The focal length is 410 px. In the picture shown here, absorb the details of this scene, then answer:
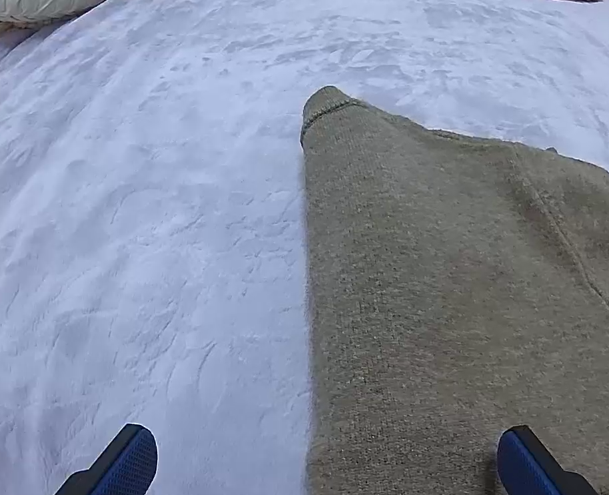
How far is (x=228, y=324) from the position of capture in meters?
0.20

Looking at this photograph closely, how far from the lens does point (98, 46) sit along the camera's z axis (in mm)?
483

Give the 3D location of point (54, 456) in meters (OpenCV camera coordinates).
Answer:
(-0.125, 0.095, 0.154)

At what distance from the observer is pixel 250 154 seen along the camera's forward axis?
28.8cm

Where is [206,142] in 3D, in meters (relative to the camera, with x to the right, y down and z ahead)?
(-0.075, -0.082, 0.302)

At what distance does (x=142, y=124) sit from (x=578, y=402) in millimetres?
357

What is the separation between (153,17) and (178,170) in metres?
0.36

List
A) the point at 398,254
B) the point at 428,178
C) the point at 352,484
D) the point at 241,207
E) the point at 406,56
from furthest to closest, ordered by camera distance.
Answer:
the point at 406,56
the point at 241,207
the point at 428,178
the point at 398,254
the point at 352,484

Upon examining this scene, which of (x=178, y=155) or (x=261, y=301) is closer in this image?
(x=261, y=301)

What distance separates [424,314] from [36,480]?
0.20 meters

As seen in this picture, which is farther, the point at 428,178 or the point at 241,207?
the point at 241,207

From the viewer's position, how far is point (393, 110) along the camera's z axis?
31.7 centimetres

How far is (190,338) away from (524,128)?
304mm

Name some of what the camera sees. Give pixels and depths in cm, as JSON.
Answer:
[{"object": "bed", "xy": [121, 254], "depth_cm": 23.3}]

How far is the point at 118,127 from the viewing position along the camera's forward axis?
325 millimetres

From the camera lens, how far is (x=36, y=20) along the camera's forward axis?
583mm

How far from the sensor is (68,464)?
0.15m

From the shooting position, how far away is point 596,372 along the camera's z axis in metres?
0.13
